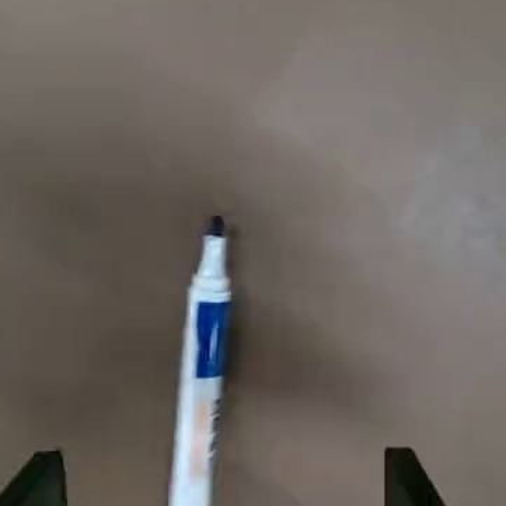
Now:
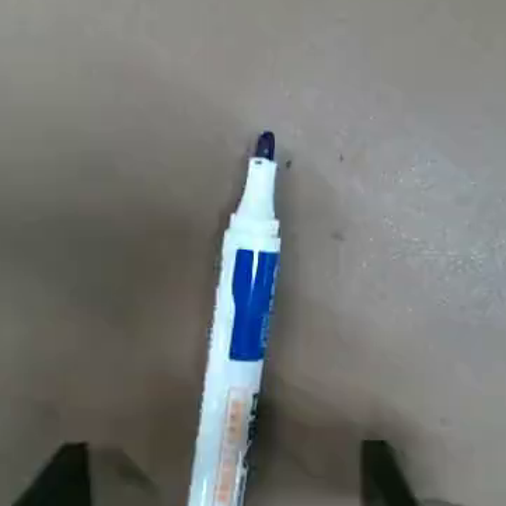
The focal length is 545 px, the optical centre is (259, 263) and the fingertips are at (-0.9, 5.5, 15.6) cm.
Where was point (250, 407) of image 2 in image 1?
[213, 408]
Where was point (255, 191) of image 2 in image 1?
[210, 259]
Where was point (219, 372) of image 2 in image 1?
[189, 386]
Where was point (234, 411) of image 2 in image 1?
[202, 412]
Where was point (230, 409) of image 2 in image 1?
[198, 412]
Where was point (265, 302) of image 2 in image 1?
[222, 337]
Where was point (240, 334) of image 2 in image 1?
[203, 362]
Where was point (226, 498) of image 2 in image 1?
[198, 472]
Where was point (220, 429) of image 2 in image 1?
[192, 425]
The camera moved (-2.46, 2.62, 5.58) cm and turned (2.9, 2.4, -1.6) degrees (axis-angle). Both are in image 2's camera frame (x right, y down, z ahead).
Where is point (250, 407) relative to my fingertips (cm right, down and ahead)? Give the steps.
Match in image 1: (213, 408)
Lens distortion: small
Without the rotation = (213, 408) rotated by (-2.9, -2.4, 1.6) degrees = (185, 437)
Disparity in x = 185 - 250 = -65 px
Pixels from centre = 185 - 259 = -74 px
Depth = (focal length * move right - pixels from centre * move ahead) / disparity = (545 * (-2.46) - (-74) * 5.58) / (-65) = (-1340.7 - (-412.92)) / (-65) = -927.78 / (-65) = 14.3 cm
Right of the camera = (x - centre x) * depth / focal length = (250 - 259) * 14.3 / 545 = -0.2 cm
Down from the camera = (y - centre y) * depth / focal length = (407 - 263) * 14.3 / 545 = 3.8 cm
From the fingertips = (right, down, depth) - fingertips = (-0.2, 3.8, 14.3) - (-0.9, 5.5, 15.6) = (0.7, -1.7, -1.3) cm
Between the fingers? maybe
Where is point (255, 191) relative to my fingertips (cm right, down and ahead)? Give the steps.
Match in image 1: (210, 259)
Lens distortion: small
Without the rotation = (210, 259) rotated by (-2.9, -2.4, 1.6) degrees = (187, 285)
Disparity in y = 285 - 191 = 94 px
Pixels from centre = 285 - 263 = 22 px
Depth = (focal length * move down - pixels from centre * move ahead) / disparity = (545 * 2.62 - 22 * 5.58) / 94 = (1427.9 - 122.76) / 94 = 1305.14 / 94 = 13.9 cm
Right of the camera = (x - centre x) * depth / focal length = (255 - 259) * 13.9 / 545 = -0.1 cm
Down from the camera = (y - centre y) * depth / focal length = (191 - 263) * 13.9 / 545 = -1.8 cm
From the fingertips = (right, down, depth) - fingertips = (-0.1, -1.8, 13.9) - (-0.9, 5.5, 15.6) = (0.8, -7.3, -1.7) cm
Between the fingers? no
